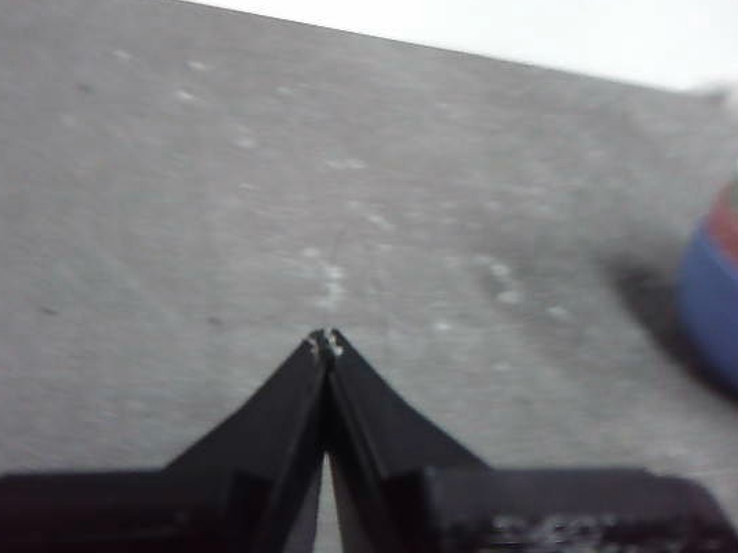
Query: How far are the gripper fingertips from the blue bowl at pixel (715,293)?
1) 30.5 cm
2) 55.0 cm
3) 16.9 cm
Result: 1) 30.5 cm
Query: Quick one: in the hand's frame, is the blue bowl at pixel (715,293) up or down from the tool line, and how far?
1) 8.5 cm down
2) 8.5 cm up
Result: 1) 8.5 cm down
